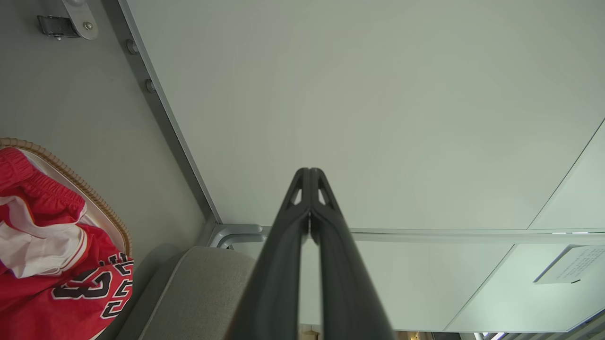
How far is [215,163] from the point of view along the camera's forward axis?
732mm

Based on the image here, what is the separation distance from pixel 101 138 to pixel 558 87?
101.9 cm

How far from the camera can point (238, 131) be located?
650 mm

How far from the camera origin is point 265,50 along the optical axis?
0.509m

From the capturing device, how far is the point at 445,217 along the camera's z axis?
766 millimetres

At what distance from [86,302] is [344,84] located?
59.7cm

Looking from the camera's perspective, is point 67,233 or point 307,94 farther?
point 307,94

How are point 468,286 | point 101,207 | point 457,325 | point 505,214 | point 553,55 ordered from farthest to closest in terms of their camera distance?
point 457,325
point 468,286
point 505,214
point 553,55
point 101,207

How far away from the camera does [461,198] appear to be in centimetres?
70.2

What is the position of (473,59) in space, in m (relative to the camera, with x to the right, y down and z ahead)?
(0.352, -0.212, 0.468)

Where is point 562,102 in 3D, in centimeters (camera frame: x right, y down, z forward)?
(58.5, -13.5, 49.1)

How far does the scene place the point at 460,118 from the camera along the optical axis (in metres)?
0.548

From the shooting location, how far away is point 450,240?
81.0cm

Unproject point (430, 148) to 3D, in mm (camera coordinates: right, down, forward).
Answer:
(336, -37, 607)

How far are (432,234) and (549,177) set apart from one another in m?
0.373

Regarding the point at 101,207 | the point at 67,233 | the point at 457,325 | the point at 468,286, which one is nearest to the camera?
the point at 67,233

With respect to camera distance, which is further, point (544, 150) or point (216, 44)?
point (544, 150)

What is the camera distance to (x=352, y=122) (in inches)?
23.31

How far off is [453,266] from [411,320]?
61.5 centimetres

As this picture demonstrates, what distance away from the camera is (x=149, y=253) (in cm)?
64.0

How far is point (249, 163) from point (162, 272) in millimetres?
375

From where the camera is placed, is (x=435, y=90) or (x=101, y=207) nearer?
(x=101, y=207)

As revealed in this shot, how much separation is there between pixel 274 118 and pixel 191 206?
49.3 cm
